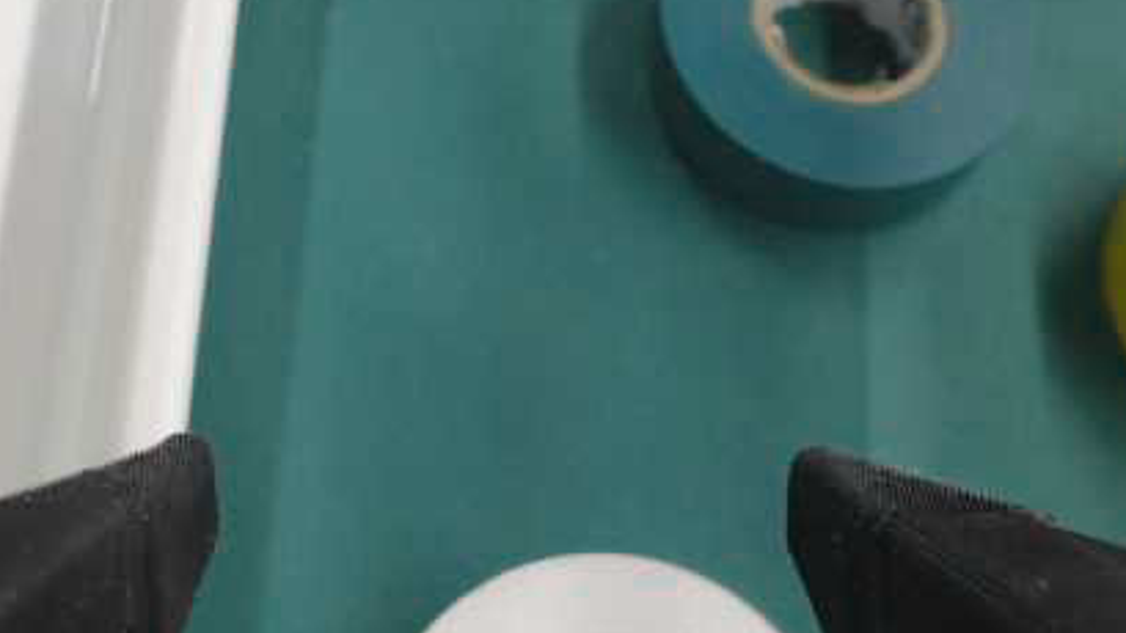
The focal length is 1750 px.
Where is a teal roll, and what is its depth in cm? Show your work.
Pixel: (846, 20)
Edges: (662, 44), (1031, 44)
Apparent size = 1031 − 662 = 369 px
Physical size ≈ 7.1 cm
Depth = focal length × physical size / apparent size = 1750 × 7.1 / 369 = 33.7 cm
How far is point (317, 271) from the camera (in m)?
0.315
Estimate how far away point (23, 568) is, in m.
0.123
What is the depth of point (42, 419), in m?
0.296
